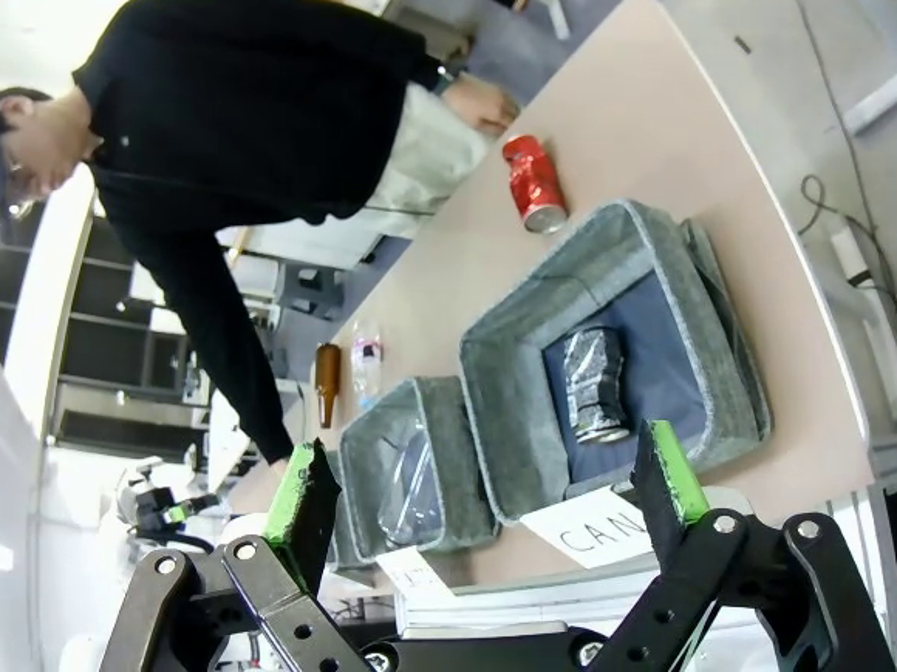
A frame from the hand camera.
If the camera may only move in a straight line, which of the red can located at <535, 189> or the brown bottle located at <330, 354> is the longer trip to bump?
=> the brown bottle
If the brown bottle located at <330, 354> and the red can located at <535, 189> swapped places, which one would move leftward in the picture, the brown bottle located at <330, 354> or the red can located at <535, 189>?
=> the red can
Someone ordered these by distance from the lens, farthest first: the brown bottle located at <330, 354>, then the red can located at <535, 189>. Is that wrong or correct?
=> correct
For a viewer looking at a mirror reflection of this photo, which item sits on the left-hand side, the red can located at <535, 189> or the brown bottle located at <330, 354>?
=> the red can
